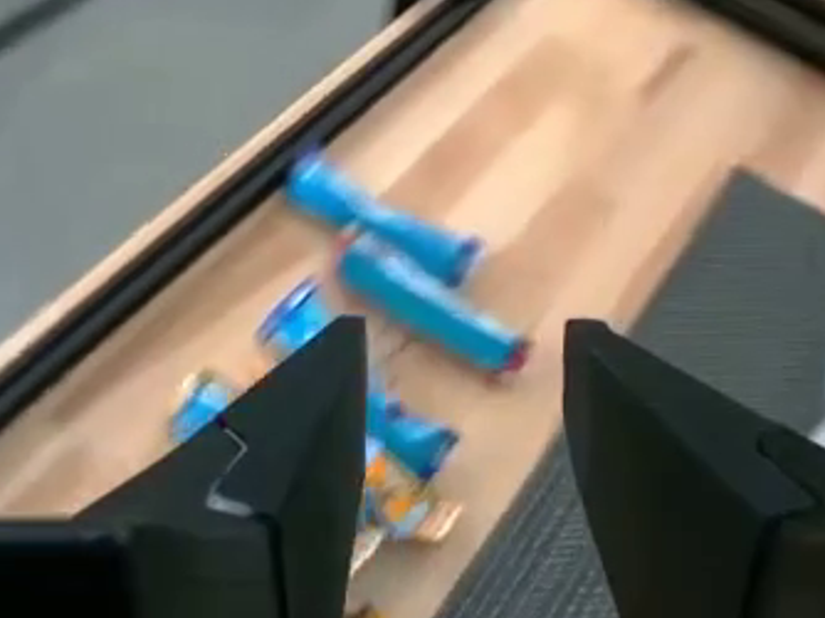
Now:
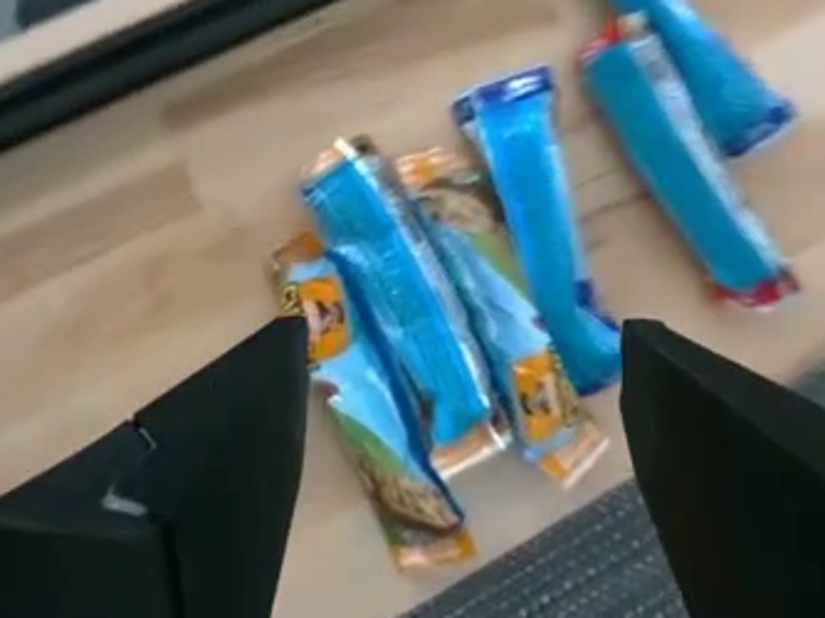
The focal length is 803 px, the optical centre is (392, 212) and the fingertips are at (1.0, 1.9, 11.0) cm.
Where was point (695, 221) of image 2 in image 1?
[450, 335]
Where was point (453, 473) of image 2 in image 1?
[358, 566]
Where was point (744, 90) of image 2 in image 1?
[443, 241]
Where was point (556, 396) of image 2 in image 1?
[400, 484]
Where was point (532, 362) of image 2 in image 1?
[373, 464]
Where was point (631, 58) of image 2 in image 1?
[360, 251]
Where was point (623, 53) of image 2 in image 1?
[353, 250]
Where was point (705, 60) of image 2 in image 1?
[411, 233]
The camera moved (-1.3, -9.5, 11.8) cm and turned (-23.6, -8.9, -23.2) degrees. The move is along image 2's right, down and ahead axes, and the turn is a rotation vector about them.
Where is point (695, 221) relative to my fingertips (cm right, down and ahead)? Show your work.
Same point in image 1: (450, 335)
Lens distortion: small
Without the rotation = (450, 335) rotated by (23.6, 8.9, 23.2) degrees = (591, 46)
Disparity in y = 46 - 221 = -175 px
Pixels from centre = 46 - 212 = -166 px
Depth = (focal length * move down - pixels from centre * move ahead) / disparity = (803 * (-9.5) - (-166) * 11.8) / (-175) = (-7628.5 - (-1958.8)) / (-175) = -5669.7 / (-175) = 32.4 cm
Right of the camera = (x - centre x) * depth / focal length = (695 - 392) * 32.4 / 803 = 12.2 cm
Down from the camera = (y - centre y) * depth / focal length = (221 - 212) * 32.4 / 803 = 0.4 cm
Offset = (right, down, depth) - fingertips = (12.2, 0.4, 32.4) - (1.0, 1.9, 11.0) = (11.2, -1.5, 21.4) cm
Between the fingers? no
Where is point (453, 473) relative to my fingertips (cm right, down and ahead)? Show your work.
Same point in image 1: (358, 566)
Lens distortion: small
Without the rotation = (358, 566) rotated by (23.6, 8.9, 23.2) degrees = (417, 208)
Disparity in y = 208 - 473 = -265 px
Pixels from centre = 208 - 212 = -4 px
Depth = (focal length * move down - pixels from centre * move ahead) / disparity = (803 * (-9.5) - (-4) * 11.8) / (-265) = (-7628.5 - (-47.2)) / (-265) = -7581.3 / (-265) = 28.6 cm
Right of the camera = (x - centre x) * depth / focal length = (453 - 392) * 28.6 / 803 = 2.2 cm
Down from the camera = (y - centre y) * depth / focal length = (473 - 212) * 28.6 / 803 = 9.3 cm
Offset = (right, down, depth) - fingertips = (2.2, 9.3, 28.6) - (1.0, 1.9, 11.0) = (1.2, 7.4, 17.6) cm
Between the fingers? no
